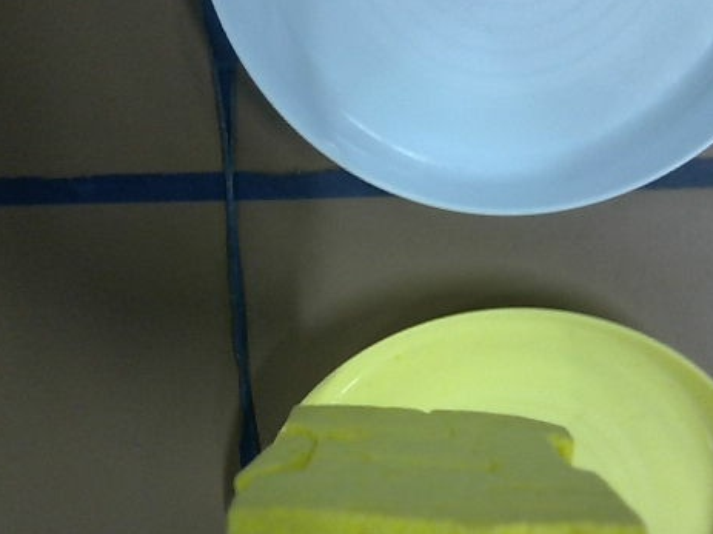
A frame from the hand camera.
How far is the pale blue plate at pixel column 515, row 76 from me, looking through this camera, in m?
about 0.231 m
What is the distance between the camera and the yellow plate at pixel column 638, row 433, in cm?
about 25.9 cm
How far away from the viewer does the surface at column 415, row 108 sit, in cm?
about 23.4 cm
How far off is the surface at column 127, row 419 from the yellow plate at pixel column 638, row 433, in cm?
about 19.3 cm
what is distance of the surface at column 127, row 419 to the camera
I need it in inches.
about 10.8 in
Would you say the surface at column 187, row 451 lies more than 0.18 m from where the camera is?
yep
